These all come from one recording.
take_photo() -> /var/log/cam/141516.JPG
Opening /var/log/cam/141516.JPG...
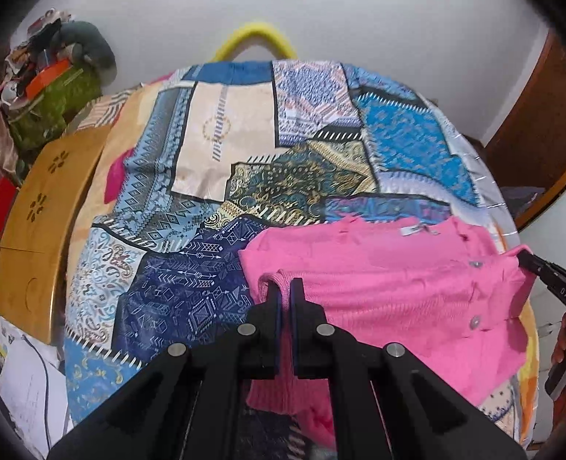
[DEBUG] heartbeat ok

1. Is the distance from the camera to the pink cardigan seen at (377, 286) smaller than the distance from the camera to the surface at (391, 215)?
Yep
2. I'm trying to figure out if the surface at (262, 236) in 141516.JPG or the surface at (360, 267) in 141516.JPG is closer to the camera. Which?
surface at (360, 267) in 141516.JPG
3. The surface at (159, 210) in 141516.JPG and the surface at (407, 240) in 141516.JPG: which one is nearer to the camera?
surface at (407, 240) in 141516.JPG
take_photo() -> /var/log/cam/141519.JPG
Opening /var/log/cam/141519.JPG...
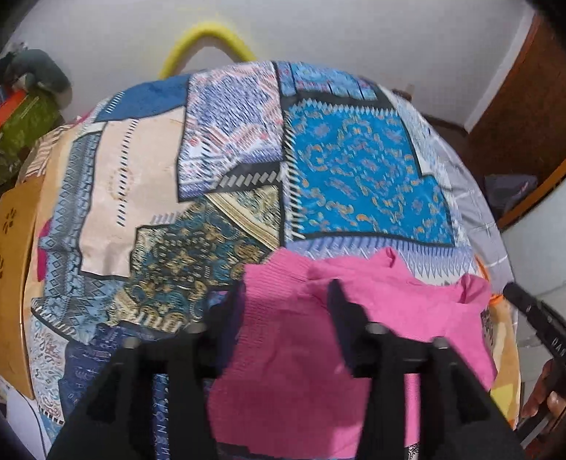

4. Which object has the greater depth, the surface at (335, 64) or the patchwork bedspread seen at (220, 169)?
surface at (335, 64)
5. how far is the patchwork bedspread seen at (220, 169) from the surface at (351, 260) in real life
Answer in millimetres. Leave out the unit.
212
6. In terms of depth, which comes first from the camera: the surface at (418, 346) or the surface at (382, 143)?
surface at (418, 346)
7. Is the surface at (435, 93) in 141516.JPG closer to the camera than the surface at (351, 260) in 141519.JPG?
Nope
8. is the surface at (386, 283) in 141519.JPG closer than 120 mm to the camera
Nope
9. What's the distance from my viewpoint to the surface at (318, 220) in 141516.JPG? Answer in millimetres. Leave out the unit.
259
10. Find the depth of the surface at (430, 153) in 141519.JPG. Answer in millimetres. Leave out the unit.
367
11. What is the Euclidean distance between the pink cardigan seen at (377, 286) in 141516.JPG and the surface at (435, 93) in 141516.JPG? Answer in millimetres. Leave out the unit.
1769
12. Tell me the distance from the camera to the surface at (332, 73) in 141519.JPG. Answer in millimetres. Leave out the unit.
369
